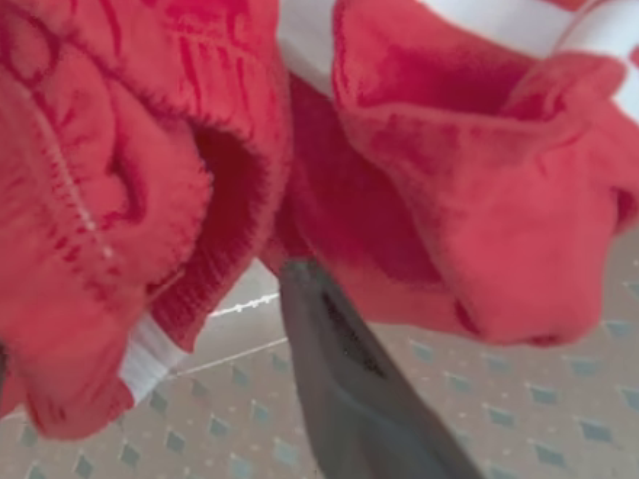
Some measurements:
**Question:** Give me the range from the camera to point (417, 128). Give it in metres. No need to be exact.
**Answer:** About 0.11 m

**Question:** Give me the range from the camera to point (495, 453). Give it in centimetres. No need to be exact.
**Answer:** About 17 cm

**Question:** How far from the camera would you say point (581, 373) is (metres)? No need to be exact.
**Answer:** About 0.18 m

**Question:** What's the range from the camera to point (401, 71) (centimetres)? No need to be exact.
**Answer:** About 12 cm

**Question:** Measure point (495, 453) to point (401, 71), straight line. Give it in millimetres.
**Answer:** About 91 mm

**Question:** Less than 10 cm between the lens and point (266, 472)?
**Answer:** No

